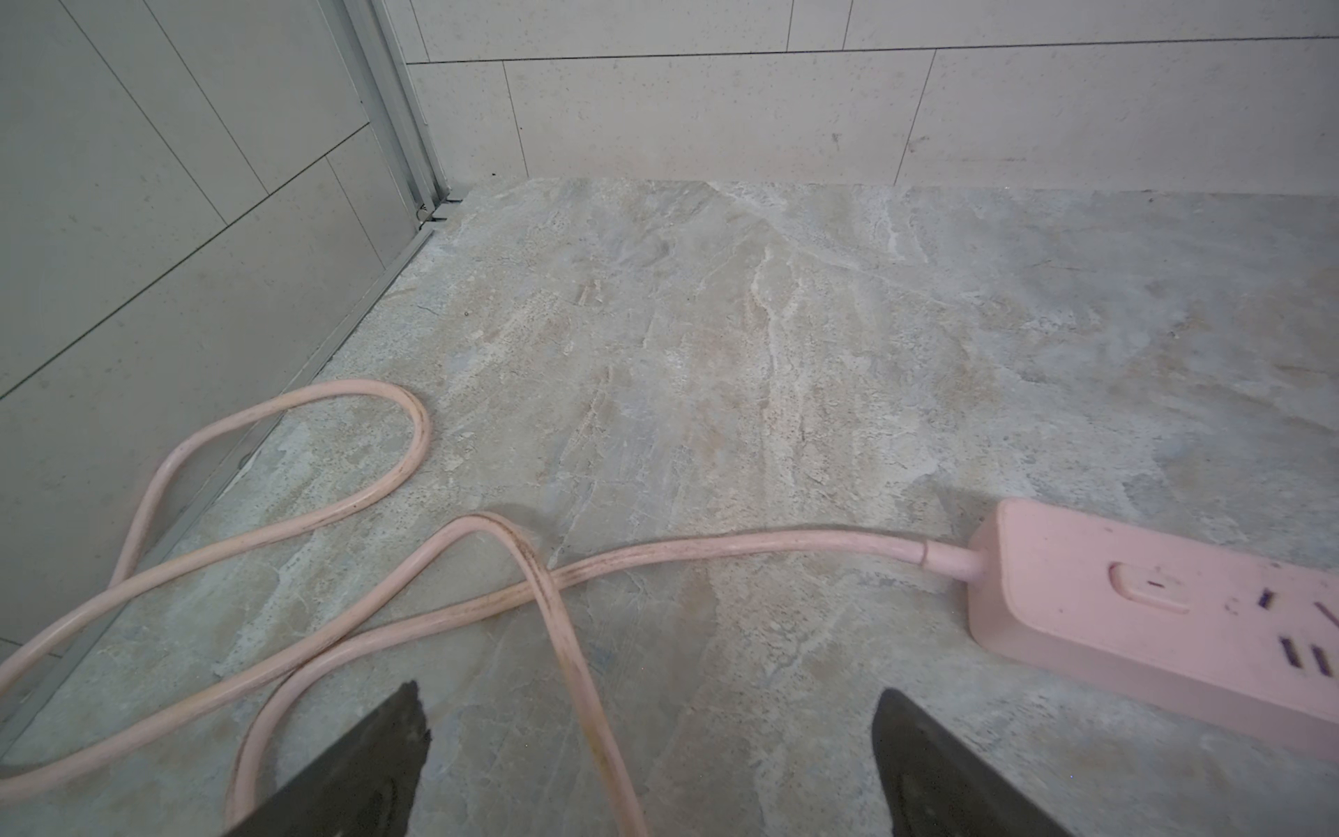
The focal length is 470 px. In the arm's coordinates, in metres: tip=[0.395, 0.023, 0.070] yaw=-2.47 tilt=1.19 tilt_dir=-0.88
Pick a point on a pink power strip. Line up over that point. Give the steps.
Pink power strip: pixel (1159, 616)
Going straight down, the gripper lands at: (661, 755)
Error right in the image: about 0.147 m
Error up in the image: about 0.027 m
Image right, in the arm's axes = (cos(yaw), sin(yaw)) = (cos(-2.47), sin(-2.47)) = (-0.783, -0.622)
Image up, in the arm's axes = (-sin(yaw), cos(yaw)) = (0.622, -0.783)
Move = error right * image right + error up * image up = 0.147 * (-0.783, -0.622) + 0.027 * (0.622, -0.783) = (-0.098, -0.113) m
Goal = tip + move = (0.395, 0.023) + (-0.098, -0.113) = (0.297, -0.090) m
Length of the move = sqrt((-0.098)^2 + (-0.113)^2) = 0.150 m
Lined up already (within 0.02 m)? 0.150 >= 0.02, so no
